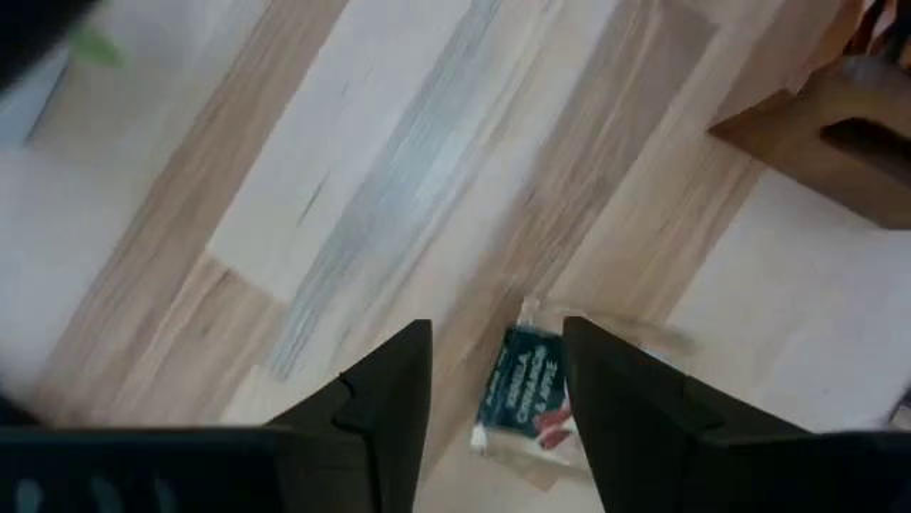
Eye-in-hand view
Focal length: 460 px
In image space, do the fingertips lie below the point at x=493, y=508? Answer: No.
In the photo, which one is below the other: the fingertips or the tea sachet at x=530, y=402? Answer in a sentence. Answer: In the photo, the tea sachet at x=530, y=402 is below the fingertips.
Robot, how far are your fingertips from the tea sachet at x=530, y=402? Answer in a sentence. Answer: From the end effector fingertips to the tea sachet at x=530, y=402 it is 81 millimeters.
